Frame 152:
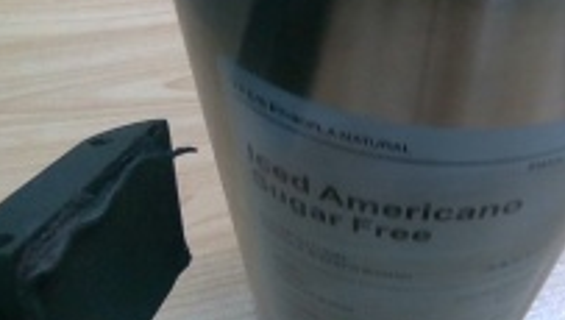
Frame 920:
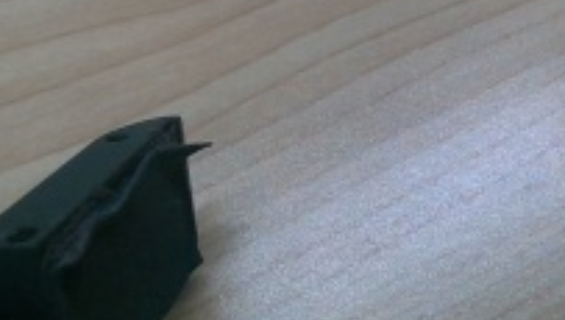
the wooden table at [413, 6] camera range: 5.2 inches
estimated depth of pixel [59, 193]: 3.1 inches
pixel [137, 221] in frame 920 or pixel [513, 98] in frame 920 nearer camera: Pixel [137, 221] in frame 920
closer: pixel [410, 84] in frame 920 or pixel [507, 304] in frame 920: Pixel [507, 304] in frame 920
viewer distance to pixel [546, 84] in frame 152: 2.7 inches
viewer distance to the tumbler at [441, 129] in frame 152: 2.9 inches
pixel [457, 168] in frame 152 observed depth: 3.1 inches
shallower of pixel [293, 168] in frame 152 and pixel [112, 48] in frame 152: Pixel [293, 168] in frame 152
